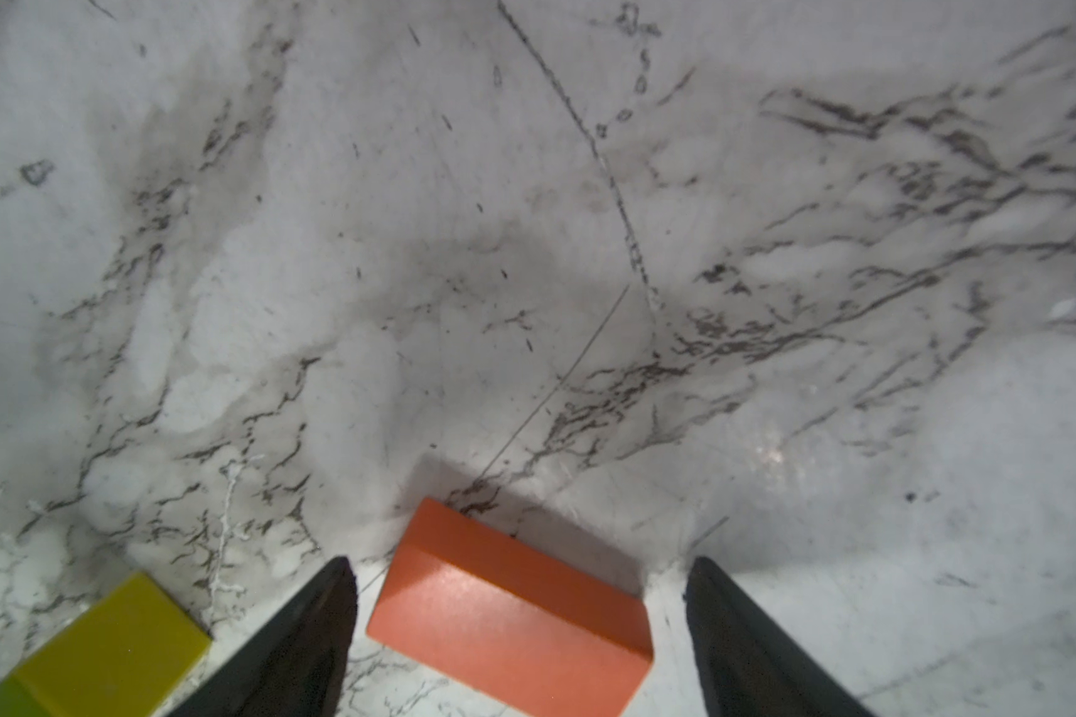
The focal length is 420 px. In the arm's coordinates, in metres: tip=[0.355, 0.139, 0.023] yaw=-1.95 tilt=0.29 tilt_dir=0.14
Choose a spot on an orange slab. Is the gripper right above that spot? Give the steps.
Orange slab: pixel (511, 624)
Where the gripper would land: (519, 583)
Offset right in the picture ≈ -0.001 m
Offset up in the picture ≈ -0.007 m
Picture right, in the arm's axes = (cos(yaw), sin(yaw)) = (cos(-1.95), sin(-1.95)) = (-0.370, -0.929)
Picture up, in the arm's axes = (-sin(yaw), cos(yaw)) = (0.929, -0.370)
Move = offset right × picture right + offset up × picture up = -0.001 × (-0.370, -0.929) + (-0.007) × (0.929, -0.370) = (-0.006, 0.004) m
New position = tip + move = (0.355, 0.139) + (-0.006, 0.004) = (0.349, 0.143) m
Distance to move = √((-0.006)² + 0.004²) = 0.007 m
Lined up (within 0.02 m)? 0.007 < 0.02, so yes
